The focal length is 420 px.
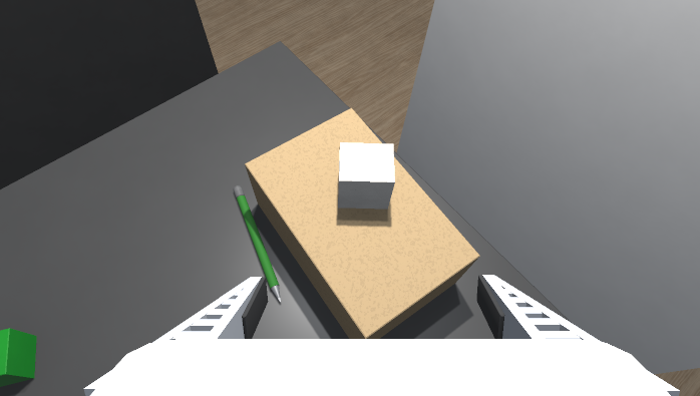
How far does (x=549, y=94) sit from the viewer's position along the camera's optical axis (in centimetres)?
67.4

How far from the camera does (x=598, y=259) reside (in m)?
0.788

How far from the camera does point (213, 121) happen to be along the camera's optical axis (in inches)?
19.26

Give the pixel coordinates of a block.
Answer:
(365, 175)

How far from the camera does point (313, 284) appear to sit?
397 millimetres

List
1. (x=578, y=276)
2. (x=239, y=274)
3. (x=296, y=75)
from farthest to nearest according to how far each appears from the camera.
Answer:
(x=578, y=276), (x=296, y=75), (x=239, y=274)

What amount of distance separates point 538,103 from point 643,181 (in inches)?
7.72

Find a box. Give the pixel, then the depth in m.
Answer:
[357, 244], 0.343 m

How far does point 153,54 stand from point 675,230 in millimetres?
917

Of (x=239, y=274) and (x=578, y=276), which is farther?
(x=578, y=276)

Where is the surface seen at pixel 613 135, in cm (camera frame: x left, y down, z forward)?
(-38.7, -9.1, 62.6)

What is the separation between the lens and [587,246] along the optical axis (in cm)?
79.2

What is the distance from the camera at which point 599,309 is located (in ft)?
2.837

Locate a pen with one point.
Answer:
(257, 241)

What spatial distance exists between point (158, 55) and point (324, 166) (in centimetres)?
58.8

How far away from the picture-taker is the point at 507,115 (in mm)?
768

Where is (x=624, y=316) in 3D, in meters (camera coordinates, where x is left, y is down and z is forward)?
(-0.536, 0.232, 0.818)

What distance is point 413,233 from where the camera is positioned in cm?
34.9

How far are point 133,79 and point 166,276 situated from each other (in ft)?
1.787
